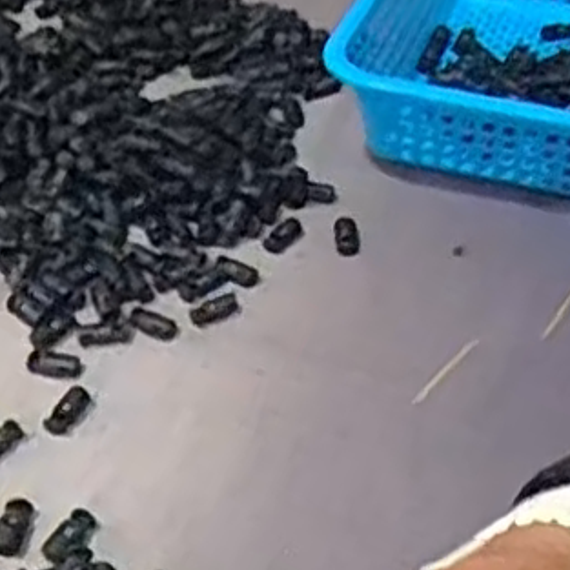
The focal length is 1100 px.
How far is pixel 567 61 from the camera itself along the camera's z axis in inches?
31.68

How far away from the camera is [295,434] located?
56.7 centimetres

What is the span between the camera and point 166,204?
693mm

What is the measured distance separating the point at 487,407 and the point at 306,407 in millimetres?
96

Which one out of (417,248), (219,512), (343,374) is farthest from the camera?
(417,248)

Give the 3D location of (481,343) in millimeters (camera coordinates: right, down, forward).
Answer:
(110, 32, 607)

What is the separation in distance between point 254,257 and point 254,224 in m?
0.03

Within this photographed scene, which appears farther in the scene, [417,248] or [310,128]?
[310,128]

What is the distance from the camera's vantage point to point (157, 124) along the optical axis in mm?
724

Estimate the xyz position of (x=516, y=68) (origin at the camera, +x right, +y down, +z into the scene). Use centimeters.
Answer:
(16.9, -15.9, 80.3)

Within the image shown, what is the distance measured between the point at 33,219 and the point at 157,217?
0.07m

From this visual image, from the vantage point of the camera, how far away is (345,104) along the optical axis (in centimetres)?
77.4

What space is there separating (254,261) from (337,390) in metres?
0.12

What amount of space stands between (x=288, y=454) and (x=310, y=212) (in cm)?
19.4

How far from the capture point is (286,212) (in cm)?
69.8

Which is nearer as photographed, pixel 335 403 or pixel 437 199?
pixel 335 403

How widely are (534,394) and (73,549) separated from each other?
0.25 m

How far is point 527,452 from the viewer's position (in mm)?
550

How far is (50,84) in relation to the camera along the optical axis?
78.2 cm

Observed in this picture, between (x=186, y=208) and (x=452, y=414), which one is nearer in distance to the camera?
(x=452, y=414)

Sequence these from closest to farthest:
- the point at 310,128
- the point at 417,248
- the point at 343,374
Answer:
1. the point at 343,374
2. the point at 417,248
3. the point at 310,128

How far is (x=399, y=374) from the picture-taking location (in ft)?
1.95

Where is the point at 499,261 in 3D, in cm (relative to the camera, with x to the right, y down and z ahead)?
(13.0, -1.5, 66.0)
